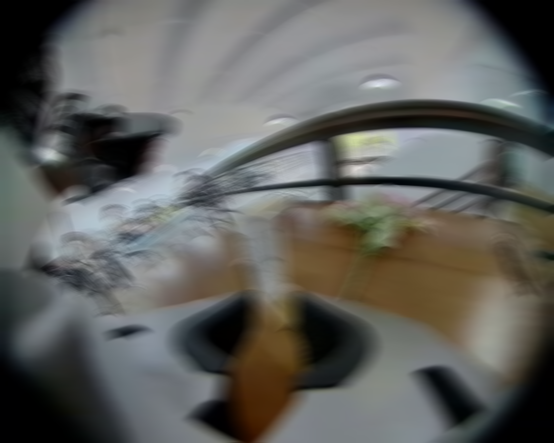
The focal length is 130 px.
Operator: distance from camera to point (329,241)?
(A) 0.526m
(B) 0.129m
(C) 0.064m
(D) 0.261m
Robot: (D) 0.261m
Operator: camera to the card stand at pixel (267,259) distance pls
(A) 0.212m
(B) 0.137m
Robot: (B) 0.137m
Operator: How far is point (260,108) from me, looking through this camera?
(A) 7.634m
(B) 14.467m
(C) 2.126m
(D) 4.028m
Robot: (D) 4.028m
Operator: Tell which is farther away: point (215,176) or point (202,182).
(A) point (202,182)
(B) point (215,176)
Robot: (A) point (202,182)
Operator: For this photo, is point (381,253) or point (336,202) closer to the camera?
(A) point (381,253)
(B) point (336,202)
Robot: (A) point (381,253)
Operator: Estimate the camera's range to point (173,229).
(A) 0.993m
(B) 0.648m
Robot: (A) 0.993m
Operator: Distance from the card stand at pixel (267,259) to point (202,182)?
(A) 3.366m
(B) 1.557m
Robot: (B) 1.557m
